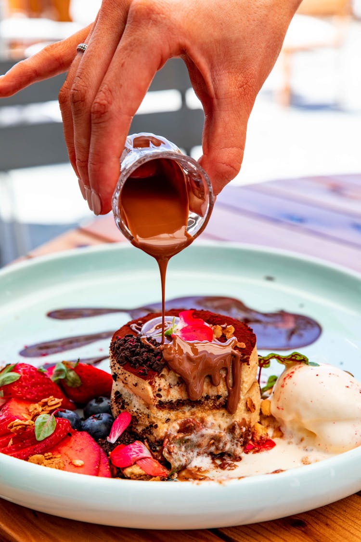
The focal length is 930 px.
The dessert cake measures 0.072 m across.
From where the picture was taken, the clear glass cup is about 0.431 m away.
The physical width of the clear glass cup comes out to 0.047 m.
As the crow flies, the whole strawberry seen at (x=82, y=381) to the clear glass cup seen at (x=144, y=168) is 0.115 m.
